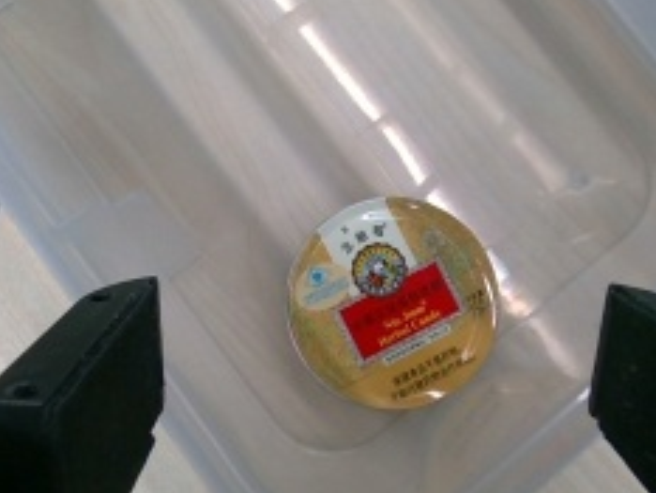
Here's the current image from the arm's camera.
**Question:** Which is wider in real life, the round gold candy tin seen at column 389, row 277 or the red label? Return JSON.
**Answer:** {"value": "round gold candy tin"}

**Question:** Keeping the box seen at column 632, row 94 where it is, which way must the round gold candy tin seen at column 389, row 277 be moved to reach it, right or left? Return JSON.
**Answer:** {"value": "right"}

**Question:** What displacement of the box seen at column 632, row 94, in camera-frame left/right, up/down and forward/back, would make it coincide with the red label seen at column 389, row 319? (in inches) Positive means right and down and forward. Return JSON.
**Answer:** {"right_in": -4.0, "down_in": 3.4, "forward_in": -1.7}

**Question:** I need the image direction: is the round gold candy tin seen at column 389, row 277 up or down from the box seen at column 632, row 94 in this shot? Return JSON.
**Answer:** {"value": "down"}

